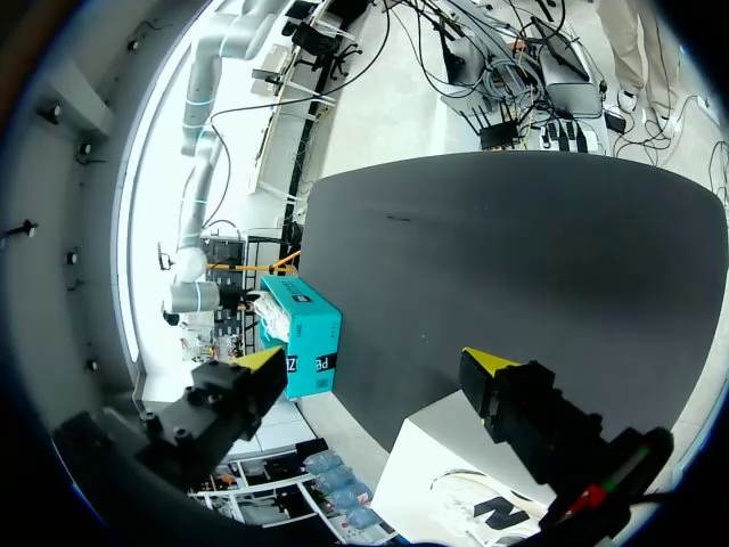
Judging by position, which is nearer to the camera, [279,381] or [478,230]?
[279,381]

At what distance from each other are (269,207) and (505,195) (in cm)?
331.8

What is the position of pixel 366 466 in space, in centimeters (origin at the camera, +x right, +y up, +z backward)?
(-6.7, -197.2, -173.1)

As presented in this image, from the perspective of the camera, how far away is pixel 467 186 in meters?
0.375

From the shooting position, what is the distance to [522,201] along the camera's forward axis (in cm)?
29.7

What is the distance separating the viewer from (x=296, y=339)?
0.592 meters

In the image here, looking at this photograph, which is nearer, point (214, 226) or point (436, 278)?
point (436, 278)

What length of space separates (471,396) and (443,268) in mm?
331

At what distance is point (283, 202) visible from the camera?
10.531 ft

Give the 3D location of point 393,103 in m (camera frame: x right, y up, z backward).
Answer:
(0.176, 1.397, -1.721)

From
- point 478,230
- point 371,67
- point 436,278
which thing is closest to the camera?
point 478,230

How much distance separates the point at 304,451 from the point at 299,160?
4.018 m

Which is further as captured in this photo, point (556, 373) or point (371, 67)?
point (371, 67)

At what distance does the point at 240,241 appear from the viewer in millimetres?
2585

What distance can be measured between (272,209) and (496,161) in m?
3.307

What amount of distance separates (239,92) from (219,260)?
7.958 ft

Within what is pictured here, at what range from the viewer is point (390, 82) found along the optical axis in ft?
5.803

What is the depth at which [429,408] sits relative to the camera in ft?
0.966

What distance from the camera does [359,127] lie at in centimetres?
212.3

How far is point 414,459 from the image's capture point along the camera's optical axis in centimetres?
24.5

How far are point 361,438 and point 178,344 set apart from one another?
9.617 ft

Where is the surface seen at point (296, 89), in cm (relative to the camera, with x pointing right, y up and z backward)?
(-111.8, 257.6, -268.8)

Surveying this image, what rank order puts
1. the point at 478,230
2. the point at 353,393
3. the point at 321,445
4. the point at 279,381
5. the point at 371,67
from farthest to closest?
the point at 321,445
the point at 371,67
the point at 353,393
the point at 478,230
the point at 279,381
